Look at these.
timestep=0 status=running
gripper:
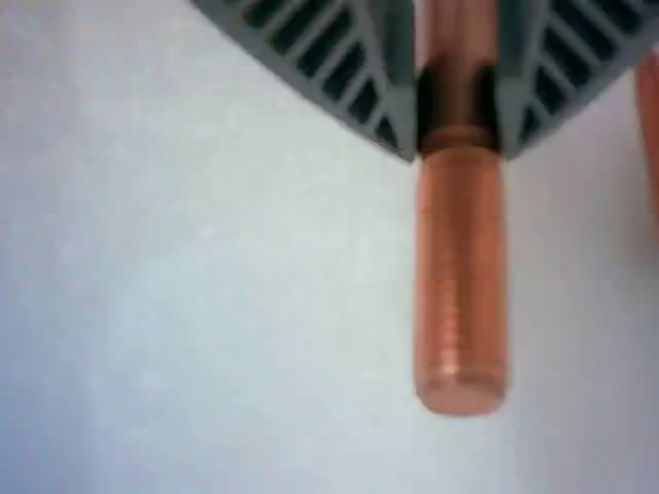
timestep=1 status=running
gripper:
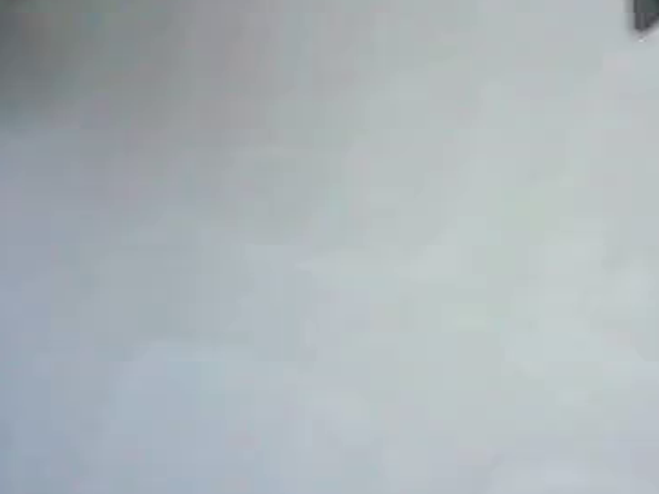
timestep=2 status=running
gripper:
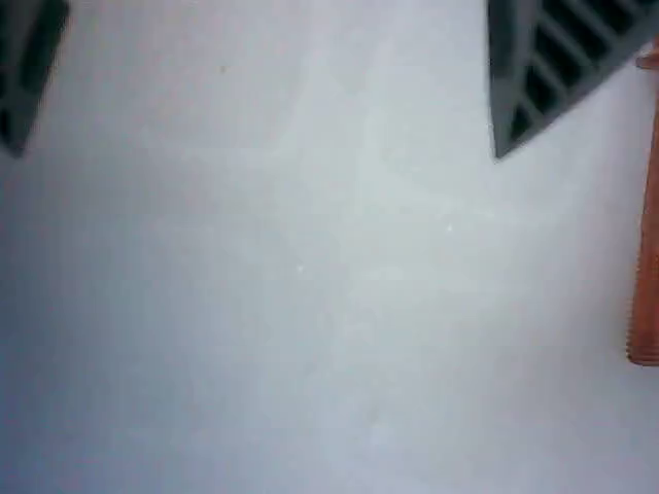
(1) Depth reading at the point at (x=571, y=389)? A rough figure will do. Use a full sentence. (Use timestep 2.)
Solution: The camera is separated from the point at (x=571, y=389) by 235 mm.
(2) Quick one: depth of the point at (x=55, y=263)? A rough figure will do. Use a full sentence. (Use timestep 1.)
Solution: From the look of it, the point at (x=55, y=263) is 224 mm from the camera.
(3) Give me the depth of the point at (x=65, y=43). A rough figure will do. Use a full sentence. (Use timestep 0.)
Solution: The point at (x=65, y=43) appears at a camera distance of 112 mm.
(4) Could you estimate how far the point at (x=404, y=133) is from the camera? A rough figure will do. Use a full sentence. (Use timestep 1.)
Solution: In camera coordinates, the point at (x=404, y=133) has a depth of 233 mm.
